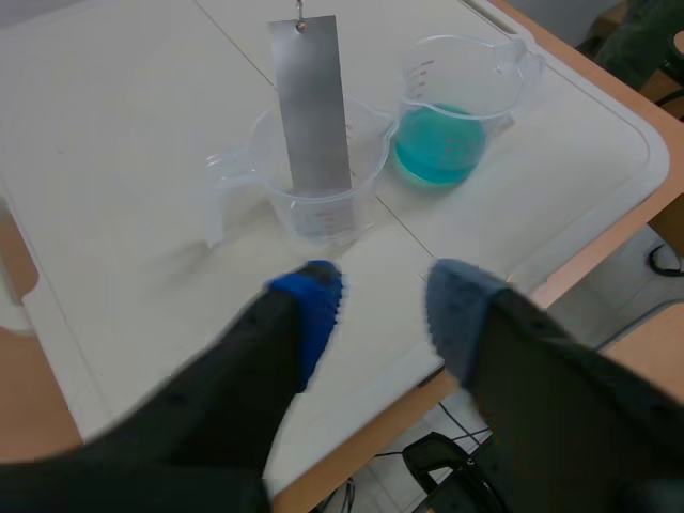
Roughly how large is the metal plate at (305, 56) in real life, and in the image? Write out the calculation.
True size ≈ 10.8 cm
Edge pixels: (303, 32), (321, 191)
Size in the image = √((321 − 303)² + (191 − 32)²) = 160 px
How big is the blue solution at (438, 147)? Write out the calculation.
True size ≈ 7.2 cm
Edge pixels: (396, 136), (479, 158)
Size in the image = √((479 − 396)² + (158 − 136)²) = 86 px
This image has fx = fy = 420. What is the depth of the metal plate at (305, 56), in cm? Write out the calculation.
Depth = focal length × true size / size in the image = 420 × 10.8 / 160 = 28.4 cm
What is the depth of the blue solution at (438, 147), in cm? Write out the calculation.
Depth = focal length × true size / size in the image = 420 × 7.2 / 86 = 35.2 cm
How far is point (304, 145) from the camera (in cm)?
30.1
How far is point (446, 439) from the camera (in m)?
0.48
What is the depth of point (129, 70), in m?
0.42
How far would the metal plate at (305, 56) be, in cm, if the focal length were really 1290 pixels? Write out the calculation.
Depth = focal length × true size / size in the image = 1290 × 10.8 / 160 = 87.1 cm
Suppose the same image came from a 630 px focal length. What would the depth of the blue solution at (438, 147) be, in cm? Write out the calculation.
Depth = focal length × true size / size in the image = 630 × 7.2 / 86 = 52.7 cm
